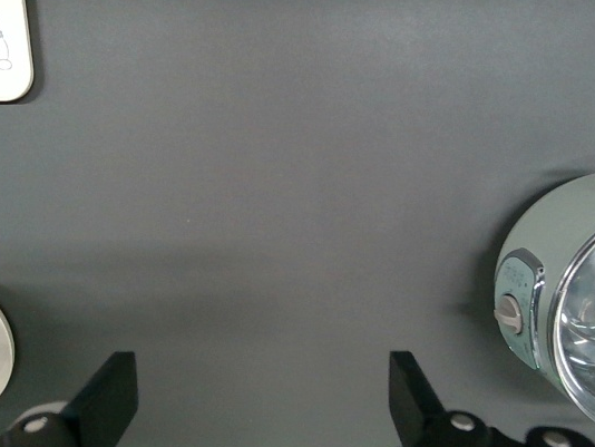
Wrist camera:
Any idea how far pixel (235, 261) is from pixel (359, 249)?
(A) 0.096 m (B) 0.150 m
B
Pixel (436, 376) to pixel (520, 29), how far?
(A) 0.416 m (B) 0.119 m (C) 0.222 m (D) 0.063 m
A
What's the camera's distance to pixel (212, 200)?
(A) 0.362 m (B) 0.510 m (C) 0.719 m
B
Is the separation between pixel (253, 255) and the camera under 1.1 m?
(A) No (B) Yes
B
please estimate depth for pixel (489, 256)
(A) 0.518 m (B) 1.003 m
A
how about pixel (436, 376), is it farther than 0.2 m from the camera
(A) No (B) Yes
B
